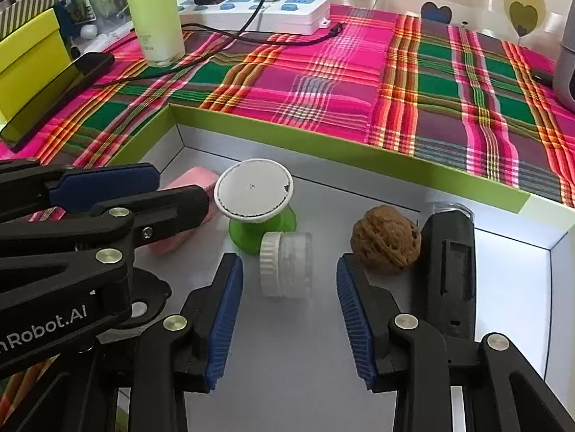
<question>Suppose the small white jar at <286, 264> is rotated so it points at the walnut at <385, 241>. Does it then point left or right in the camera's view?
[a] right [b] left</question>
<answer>a</answer>
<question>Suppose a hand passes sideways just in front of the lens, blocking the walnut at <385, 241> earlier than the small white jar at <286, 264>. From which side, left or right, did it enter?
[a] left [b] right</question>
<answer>b</answer>
